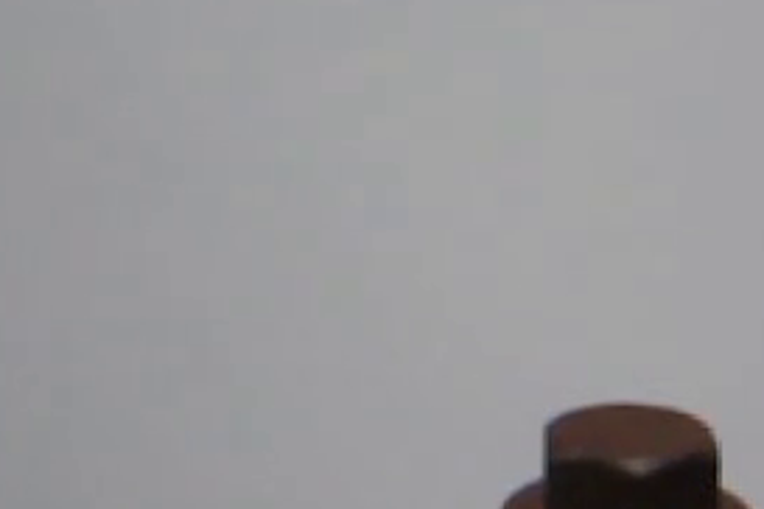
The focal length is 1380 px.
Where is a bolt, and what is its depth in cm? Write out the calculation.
Position in the image: (628, 465)
Edge pixels: (547, 474), (717, 474)
Span in pixels = 717 - 547 = 170 px
Real span ~ 1.3 cm
Depth = focal length * real span / span in pixels = 1380 * 1.3 / 170 = 10.6 cm
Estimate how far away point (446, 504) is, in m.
0.686
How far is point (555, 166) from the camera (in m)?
0.640
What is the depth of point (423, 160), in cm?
65.8
